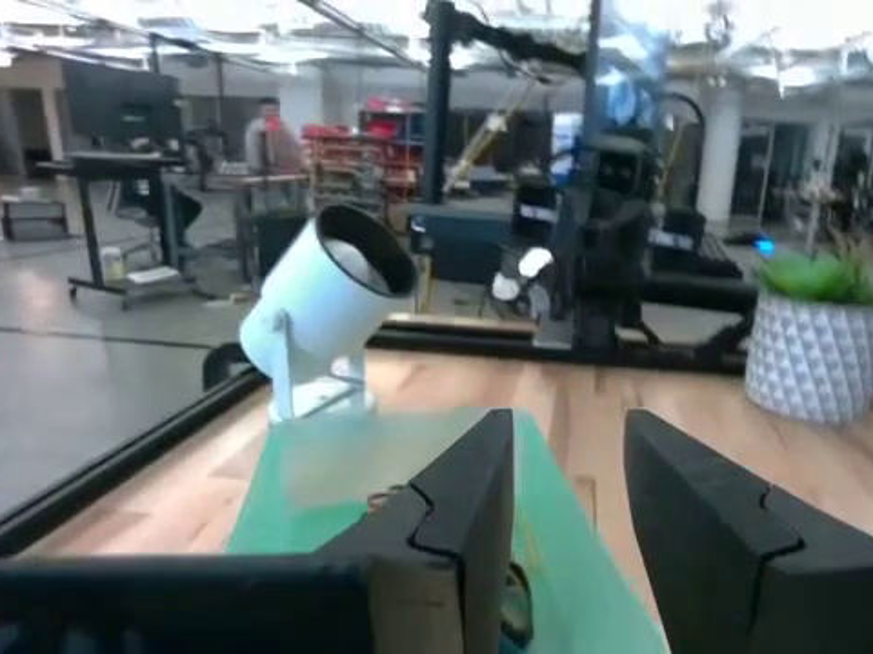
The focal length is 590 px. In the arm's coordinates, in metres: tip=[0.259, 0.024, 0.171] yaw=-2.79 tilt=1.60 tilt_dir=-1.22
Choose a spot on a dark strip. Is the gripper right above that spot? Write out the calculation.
Dark strip: pixel (0, 538)
Where the gripper would land: below the image
Offset right in the image ≈ -0.319 m
Offset up in the image ≈ 0.198 m
Image right, in the arm's axes = (cos(yaw), sin(yaw)) = (cos(-2.79), sin(-2.79)) = (-0.939, -0.344)
Image up, in the arm's axes = (-sin(yaw), cos(yaw)) = (0.344, -0.939)
Move = offset right × image right + offset up × image up = -0.319 × (-0.939, -0.344) + 0.198 × (0.344, -0.939) = (0.368, -0.076) m
Goal = tip + move = (0.259, 0.024) + (0.368, -0.076) = (0.627, -0.052) m
Length of the move = √(0.368² + (-0.076)²) = 0.376 m
Lined up (within 0.02 m)? 0.376 ≥ 0.02, so no
